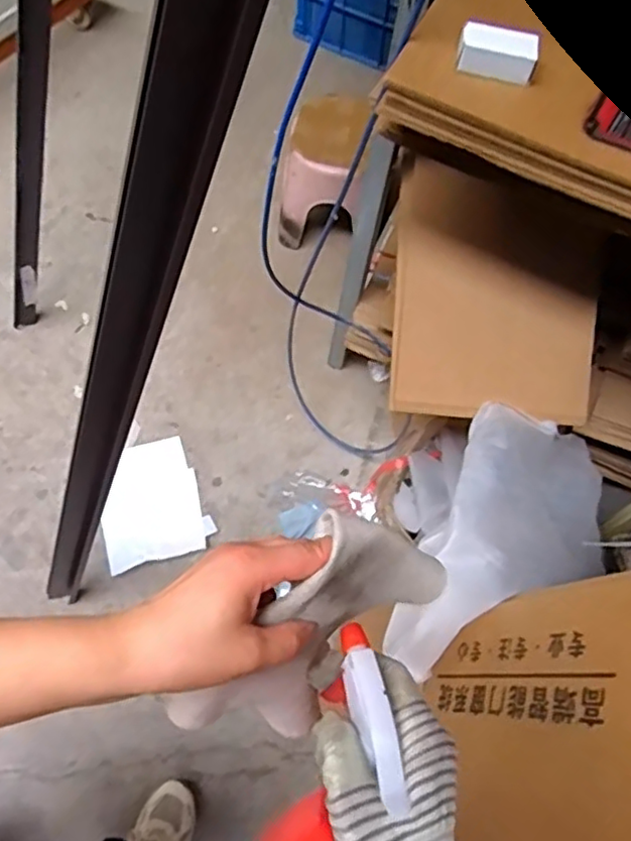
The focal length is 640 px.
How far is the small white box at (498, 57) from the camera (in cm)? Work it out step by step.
Edges: (458, 44), (538, 60)
Physical size: about 9.2 cm
Size in pixels = sqrt((538 - 458)^2 + (60 - 44)^2) = 82 px
Distance = focal length * physical size / size in pixels = 640 * 9.2 / 82 = 71.8 cm
